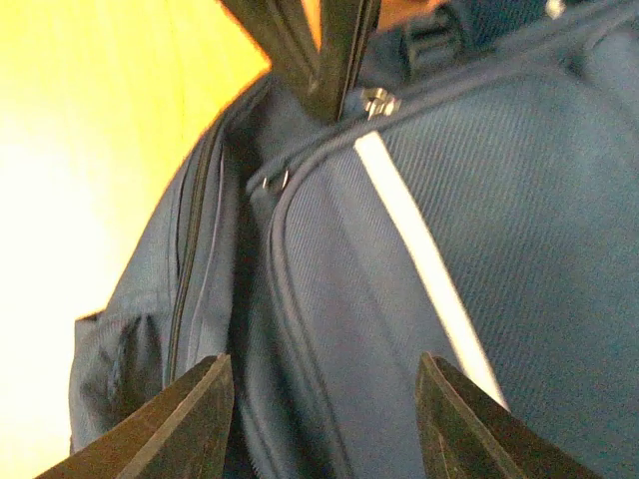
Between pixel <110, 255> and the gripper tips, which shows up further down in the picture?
the gripper tips
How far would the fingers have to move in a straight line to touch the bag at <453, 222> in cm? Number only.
9.1
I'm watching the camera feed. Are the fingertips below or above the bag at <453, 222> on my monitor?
below
